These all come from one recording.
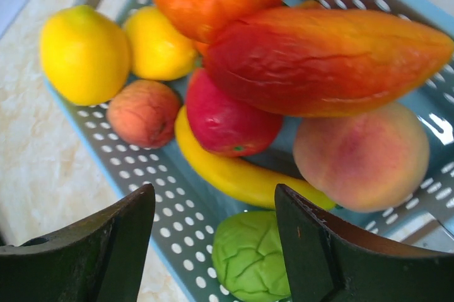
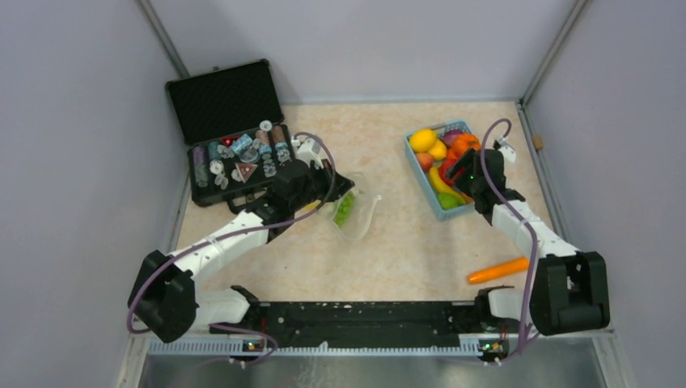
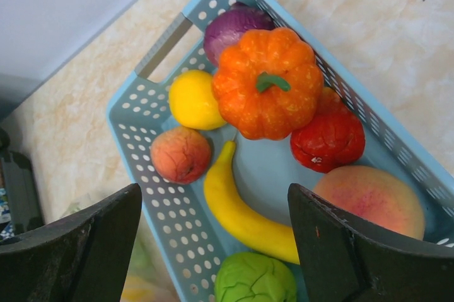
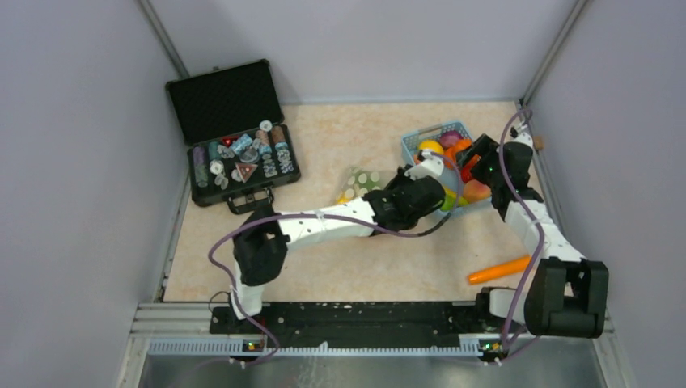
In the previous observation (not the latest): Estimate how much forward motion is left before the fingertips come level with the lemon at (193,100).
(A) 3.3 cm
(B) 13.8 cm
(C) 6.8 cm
(B)
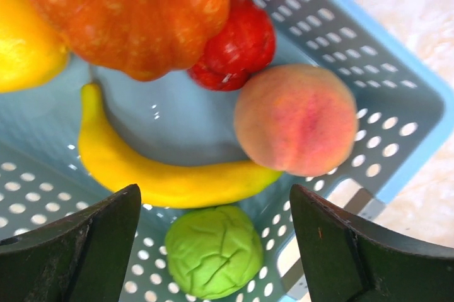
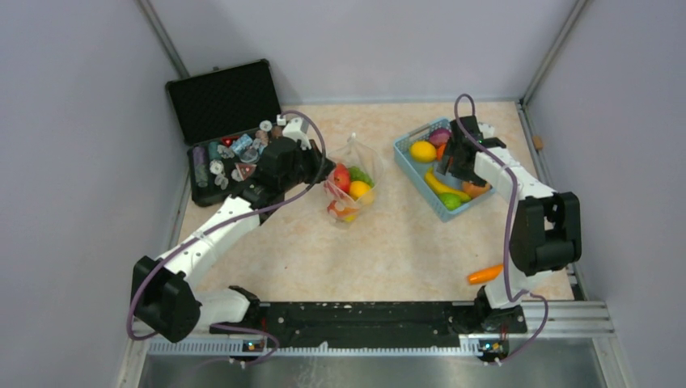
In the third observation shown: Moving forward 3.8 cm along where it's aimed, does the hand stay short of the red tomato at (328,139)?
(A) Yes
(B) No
(A)
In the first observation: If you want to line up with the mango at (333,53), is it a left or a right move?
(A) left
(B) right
(B)
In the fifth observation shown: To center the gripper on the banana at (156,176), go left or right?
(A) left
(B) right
(A)
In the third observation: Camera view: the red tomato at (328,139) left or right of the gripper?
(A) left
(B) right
(B)
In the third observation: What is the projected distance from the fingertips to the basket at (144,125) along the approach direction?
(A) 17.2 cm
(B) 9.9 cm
(A)
